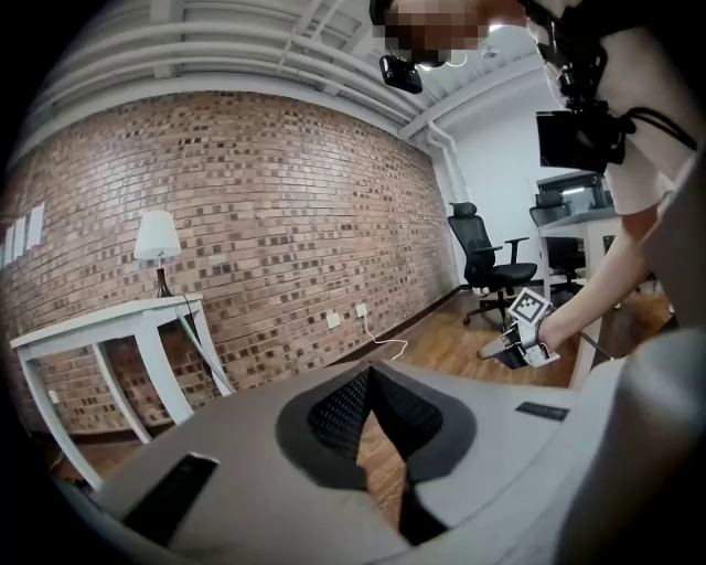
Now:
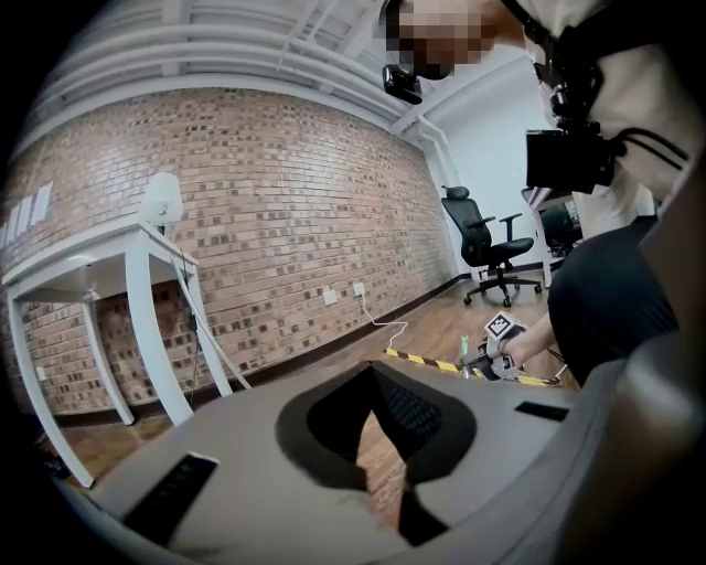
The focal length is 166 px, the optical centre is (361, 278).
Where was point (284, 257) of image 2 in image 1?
[287, 284]
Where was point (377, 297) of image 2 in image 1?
[379, 316]
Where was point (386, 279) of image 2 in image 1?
[388, 297]
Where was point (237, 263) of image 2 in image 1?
[241, 292]
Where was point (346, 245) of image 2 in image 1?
[350, 266]
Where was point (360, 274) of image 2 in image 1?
[362, 295]
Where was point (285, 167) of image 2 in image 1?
[286, 184]
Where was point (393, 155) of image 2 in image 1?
[399, 162]
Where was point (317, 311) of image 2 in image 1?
[320, 335]
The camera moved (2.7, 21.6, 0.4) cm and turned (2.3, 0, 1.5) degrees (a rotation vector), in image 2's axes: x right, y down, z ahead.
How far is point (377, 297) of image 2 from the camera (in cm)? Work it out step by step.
Same point in image 1: (379, 316)
Lens distortion: small
With the camera's turn undone = (379, 316) rotated by (-2.3, 0, -1.5) degrees = (380, 323)
Parallax in y = 323 − 297 = 26 px
Pixels from centre = 323 − 278 = 45 px
Depth = (focal length × move down − pixels from centre × move ahead) / parallax = (166 × 21.6 − 45 × 0.4) / 26 = (3585.6 − 18) / 26 = 3567.6 / 26 = 137.2 cm
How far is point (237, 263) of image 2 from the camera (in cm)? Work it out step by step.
Same point in image 1: (241, 292)
Lens distortion: too large to triangulate
Estimated depth ≈ 80.1 cm
